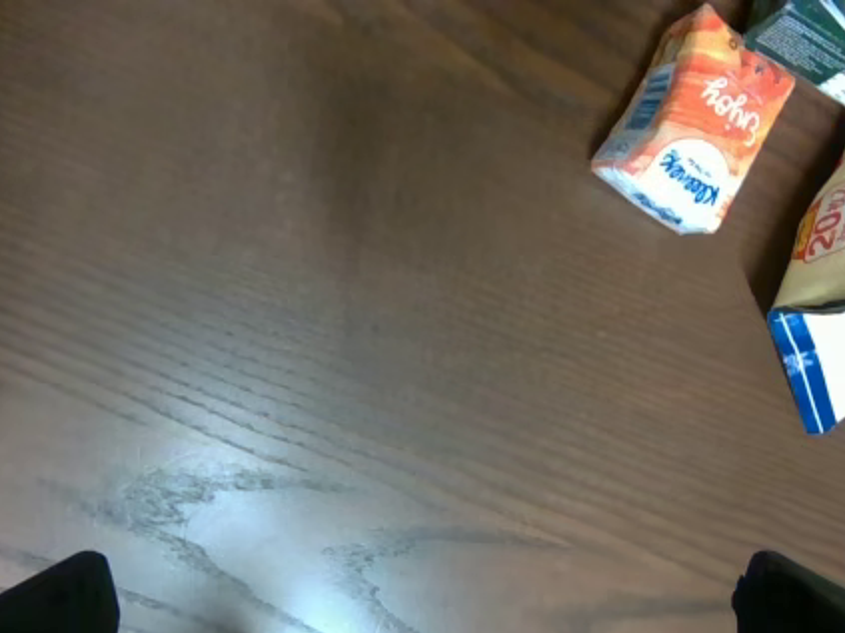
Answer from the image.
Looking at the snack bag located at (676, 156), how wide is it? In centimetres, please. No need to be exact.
5 cm
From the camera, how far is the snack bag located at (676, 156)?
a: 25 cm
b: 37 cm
a
